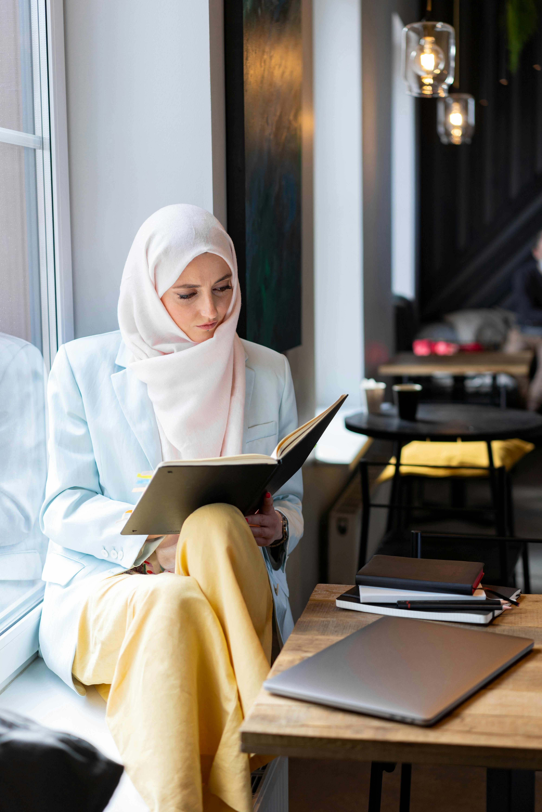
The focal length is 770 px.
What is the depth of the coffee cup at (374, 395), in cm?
304.1
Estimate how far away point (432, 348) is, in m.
6.039
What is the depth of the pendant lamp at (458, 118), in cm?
412.1
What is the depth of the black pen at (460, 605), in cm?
106.2
